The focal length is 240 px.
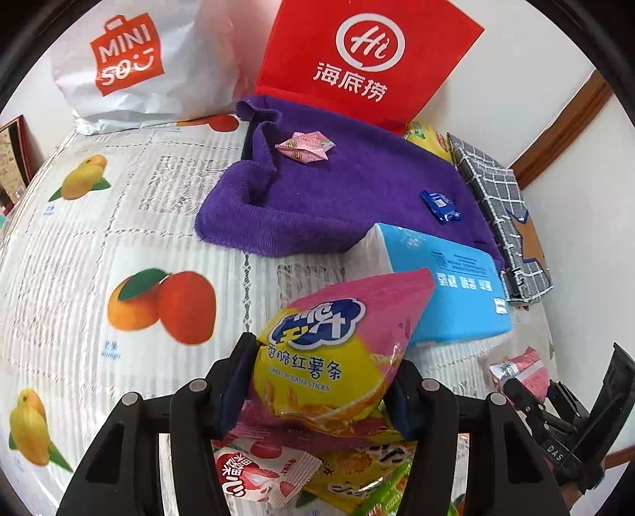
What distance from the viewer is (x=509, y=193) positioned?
0.389 meters

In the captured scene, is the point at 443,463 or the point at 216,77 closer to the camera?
the point at 443,463

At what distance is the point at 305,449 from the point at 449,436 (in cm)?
6.3

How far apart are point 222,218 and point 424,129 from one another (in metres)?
0.390

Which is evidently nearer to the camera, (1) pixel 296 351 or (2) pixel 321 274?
(1) pixel 296 351

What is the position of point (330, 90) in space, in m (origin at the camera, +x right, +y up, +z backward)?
(0.022, 0.238, -0.246)

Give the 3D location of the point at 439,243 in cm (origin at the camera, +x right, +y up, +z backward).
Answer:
(9.9, 2.5, -17.1)

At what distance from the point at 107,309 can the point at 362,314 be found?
165 millimetres

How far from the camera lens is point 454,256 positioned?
0.171 meters

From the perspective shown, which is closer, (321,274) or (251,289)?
(251,289)

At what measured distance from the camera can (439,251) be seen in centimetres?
16.6

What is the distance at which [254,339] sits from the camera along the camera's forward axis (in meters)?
0.101

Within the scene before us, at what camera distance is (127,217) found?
155 mm

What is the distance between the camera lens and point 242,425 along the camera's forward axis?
0.088 m

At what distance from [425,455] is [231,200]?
0.549ft

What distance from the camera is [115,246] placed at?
143 millimetres

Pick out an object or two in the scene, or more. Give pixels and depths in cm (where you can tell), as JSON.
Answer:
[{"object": "blue candy", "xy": [441, 204], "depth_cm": 28.6}, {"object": "white MINISO bag", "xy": [126, 59]}, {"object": "purple towel", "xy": [356, 187], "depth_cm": 25.9}, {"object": "pink candy", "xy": [305, 146], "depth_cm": 22.5}, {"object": "red paper bag", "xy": [364, 55]}]

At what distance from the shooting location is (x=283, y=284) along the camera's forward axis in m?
0.179
